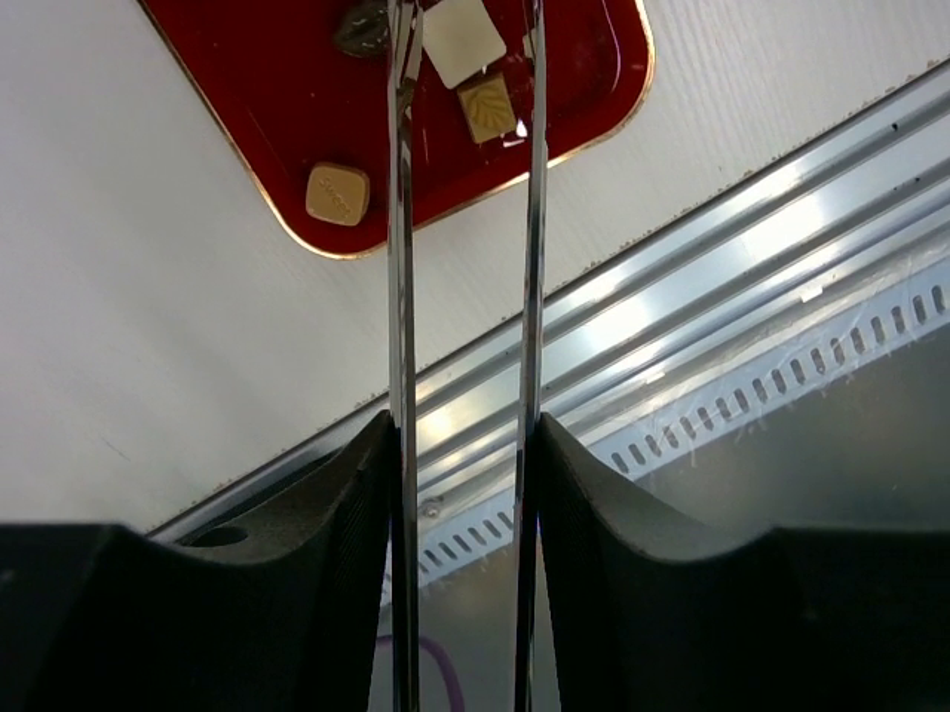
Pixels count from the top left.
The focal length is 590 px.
the dark red tray at (299, 104) left-right relation to gripper = left
the dark red tray at (299, 104) forward distance from tips along the approach axis (centimetres) = 15.7
lateral correction for the tan square at (486, 103) (centimetres) = right by 0.9
the cream square at (463, 43) approach depth from the fingertips (centimetres) = 15.2
